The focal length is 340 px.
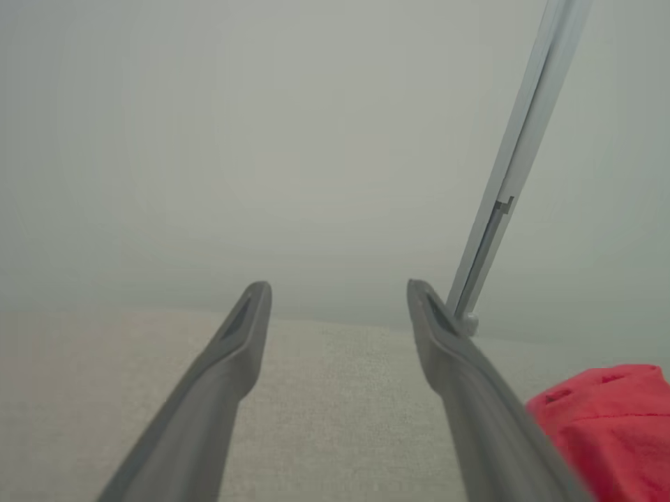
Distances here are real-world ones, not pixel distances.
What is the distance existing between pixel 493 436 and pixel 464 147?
591 millimetres

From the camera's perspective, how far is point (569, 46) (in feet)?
1.75

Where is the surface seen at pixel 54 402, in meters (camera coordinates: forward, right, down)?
(0.245, -0.206, 0.111)

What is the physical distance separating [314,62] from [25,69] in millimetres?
402

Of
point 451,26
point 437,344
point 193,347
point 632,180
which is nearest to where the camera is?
point 437,344

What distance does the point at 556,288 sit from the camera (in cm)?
70.8

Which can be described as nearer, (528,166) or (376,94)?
(376,94)

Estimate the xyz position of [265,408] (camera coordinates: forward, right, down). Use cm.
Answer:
(26.4, -5.4, 12.4)

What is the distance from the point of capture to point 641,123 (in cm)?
58.0

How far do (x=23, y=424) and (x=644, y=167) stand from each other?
3.024 feet

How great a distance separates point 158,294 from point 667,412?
26.98 inches

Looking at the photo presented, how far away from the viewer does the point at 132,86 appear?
1.638 ft

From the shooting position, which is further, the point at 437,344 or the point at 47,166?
the point at 47,166

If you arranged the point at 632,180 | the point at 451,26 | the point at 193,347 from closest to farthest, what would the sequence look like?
the point at 193,347
the point at 451,26
the point at 632,180

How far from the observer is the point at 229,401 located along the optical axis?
71 mm

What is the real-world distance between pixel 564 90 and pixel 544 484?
0.69 metres

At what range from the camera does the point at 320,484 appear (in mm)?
211

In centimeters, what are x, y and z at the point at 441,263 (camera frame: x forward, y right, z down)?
(66.4, 20.9, 2.6)

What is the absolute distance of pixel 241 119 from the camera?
53.1cm

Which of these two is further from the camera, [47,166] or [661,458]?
[47,166]

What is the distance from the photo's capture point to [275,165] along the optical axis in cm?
56.2

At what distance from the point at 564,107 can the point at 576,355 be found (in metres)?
0.42

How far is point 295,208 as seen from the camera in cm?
59.3
